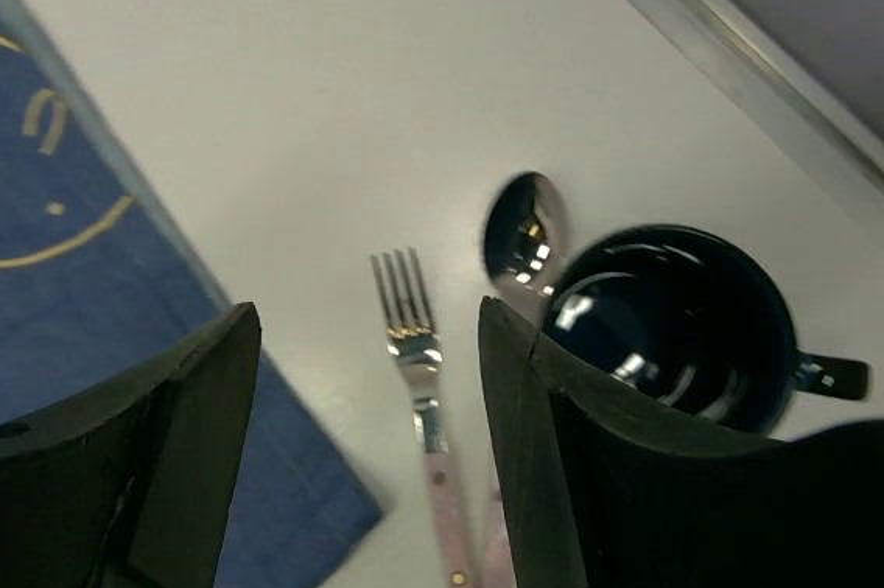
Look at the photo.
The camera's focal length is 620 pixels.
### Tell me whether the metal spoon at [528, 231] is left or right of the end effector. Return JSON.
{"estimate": "right"}

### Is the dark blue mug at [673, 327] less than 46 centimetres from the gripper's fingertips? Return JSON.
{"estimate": true}

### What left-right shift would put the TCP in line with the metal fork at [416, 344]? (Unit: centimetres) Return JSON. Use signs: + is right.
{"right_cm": 1.9}

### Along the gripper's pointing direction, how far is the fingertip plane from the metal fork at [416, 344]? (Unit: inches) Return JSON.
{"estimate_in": 3.0}

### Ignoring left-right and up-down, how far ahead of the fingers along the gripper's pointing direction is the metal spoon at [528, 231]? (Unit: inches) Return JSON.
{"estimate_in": 4.3}

